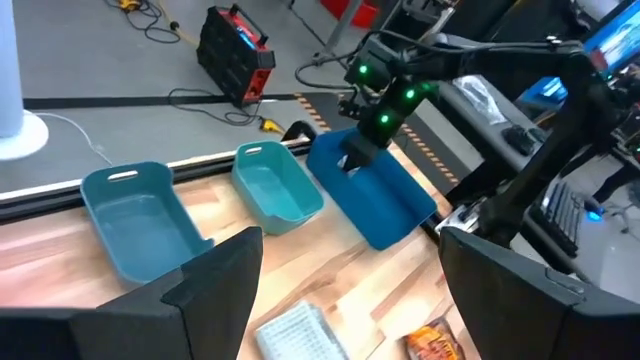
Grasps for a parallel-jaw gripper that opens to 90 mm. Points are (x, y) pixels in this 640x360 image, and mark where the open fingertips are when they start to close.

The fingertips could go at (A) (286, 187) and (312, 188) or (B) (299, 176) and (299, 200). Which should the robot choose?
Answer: A

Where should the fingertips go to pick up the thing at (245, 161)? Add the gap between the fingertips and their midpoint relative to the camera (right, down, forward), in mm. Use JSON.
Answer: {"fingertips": [[214, 174], [254, 186]], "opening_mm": 65, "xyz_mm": [-140, -4, 518]}

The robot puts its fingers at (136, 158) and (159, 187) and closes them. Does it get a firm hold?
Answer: No

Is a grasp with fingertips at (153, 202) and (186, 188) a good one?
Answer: Yes

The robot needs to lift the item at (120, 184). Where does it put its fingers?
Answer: [[156, 221], [193, 210]]

